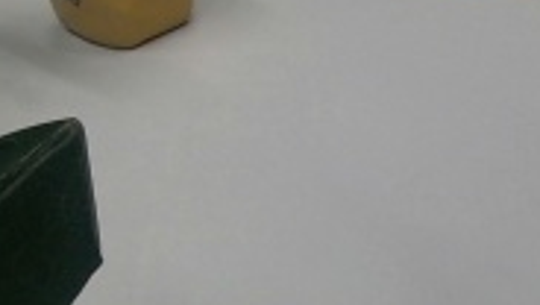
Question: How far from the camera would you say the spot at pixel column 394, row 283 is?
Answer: The spot at pixel column 394, row 283 sits 0.209 meters from the camera.

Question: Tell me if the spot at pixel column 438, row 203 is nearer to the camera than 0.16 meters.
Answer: No

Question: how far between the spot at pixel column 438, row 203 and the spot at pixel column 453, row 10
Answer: The vector from the spot at pixel column 438, row 203 to the spot at pixel column 453, row 10 has a length of 0.175 meters.

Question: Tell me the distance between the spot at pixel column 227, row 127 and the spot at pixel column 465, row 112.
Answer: The distance from the spot at pixel column 227, row 127 to the spot at pixel column 465, row 112 is 0.108 meters.

